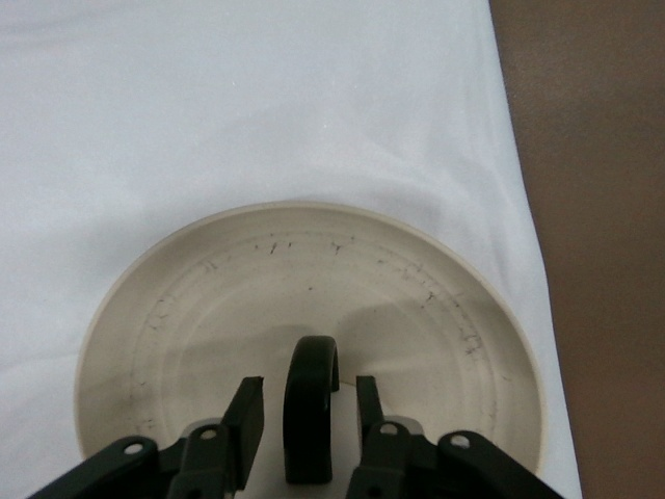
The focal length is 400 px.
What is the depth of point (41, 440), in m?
0.235
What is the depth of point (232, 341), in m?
0.210
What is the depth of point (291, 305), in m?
0.205
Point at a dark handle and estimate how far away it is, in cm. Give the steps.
Position in the image: (310, 400)
Opposite edges: (284, 408), (329, 411)
Size in the image = √((329 − 284)² + (411 − 408)²) = 45 px
Physical size ≈ 1.6 cm
Distance from the camera = focal length × physical size ÷ size in the image = 400 × 1.6 ÷ 45 = 14.2 cm
